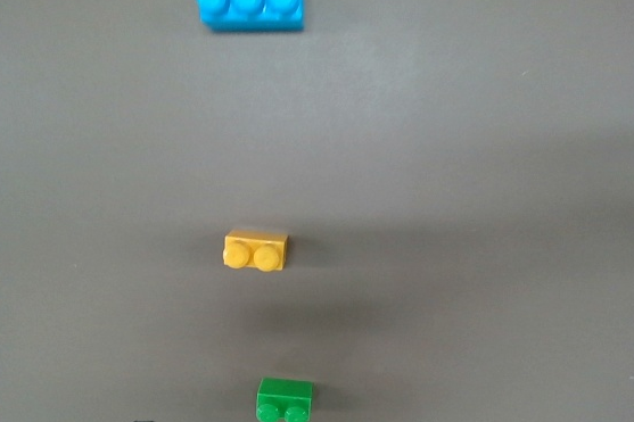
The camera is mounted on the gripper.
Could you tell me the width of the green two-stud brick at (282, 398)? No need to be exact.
approx. 0.04 m
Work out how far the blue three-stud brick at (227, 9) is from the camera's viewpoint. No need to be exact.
approx. 0.40 m
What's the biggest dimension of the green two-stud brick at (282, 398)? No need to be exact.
approx. 0.06 m
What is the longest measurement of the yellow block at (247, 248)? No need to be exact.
approx. 0.06 m
